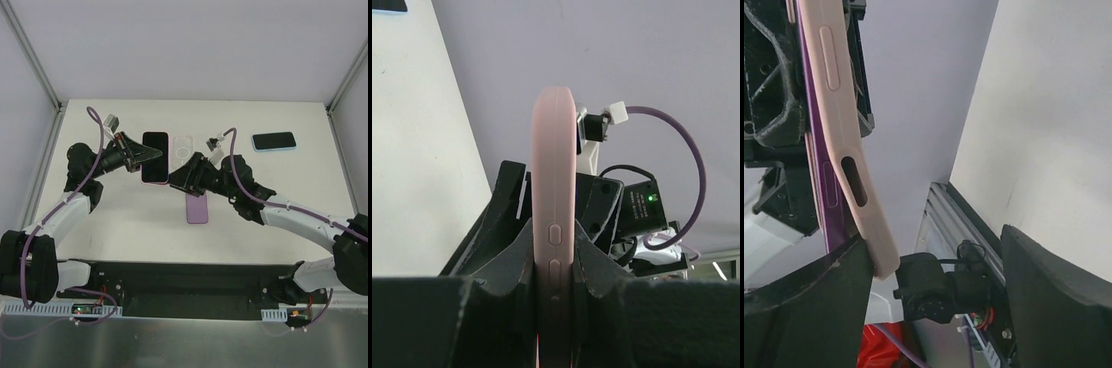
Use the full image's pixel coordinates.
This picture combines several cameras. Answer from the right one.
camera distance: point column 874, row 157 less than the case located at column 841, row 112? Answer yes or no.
no

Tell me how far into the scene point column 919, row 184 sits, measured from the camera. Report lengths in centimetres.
77.3 centimetres

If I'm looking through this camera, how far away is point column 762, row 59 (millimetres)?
186 millimetres

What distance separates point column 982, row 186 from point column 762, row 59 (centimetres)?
42.7 centimetres

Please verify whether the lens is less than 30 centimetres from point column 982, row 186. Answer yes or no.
no

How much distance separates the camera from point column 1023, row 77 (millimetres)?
487 millimetres

